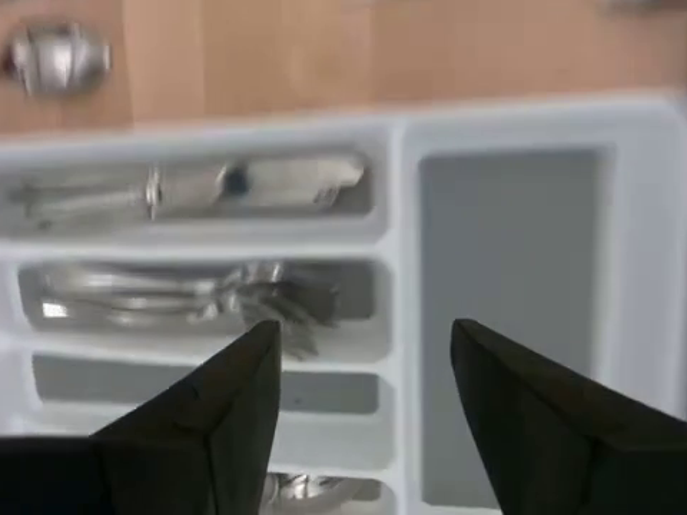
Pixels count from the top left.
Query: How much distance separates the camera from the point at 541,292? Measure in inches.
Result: Approx. 9.9 inches
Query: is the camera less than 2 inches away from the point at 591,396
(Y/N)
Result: N
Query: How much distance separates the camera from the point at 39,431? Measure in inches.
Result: Approx. 11.4 inches
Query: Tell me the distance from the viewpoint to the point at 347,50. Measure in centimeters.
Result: Approx. 24.3 centimeters
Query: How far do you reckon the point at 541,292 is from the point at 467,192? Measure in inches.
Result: Approx. 2.6 inches
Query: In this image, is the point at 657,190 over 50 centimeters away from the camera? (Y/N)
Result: N
